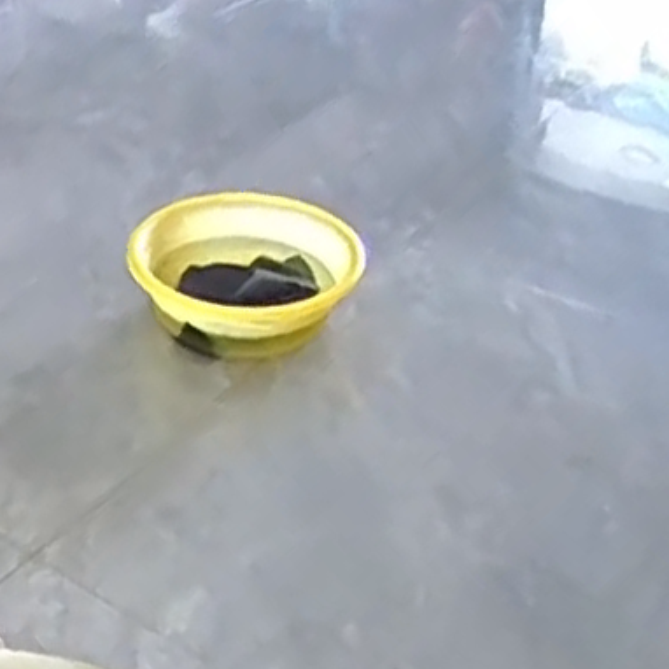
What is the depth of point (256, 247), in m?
1.478
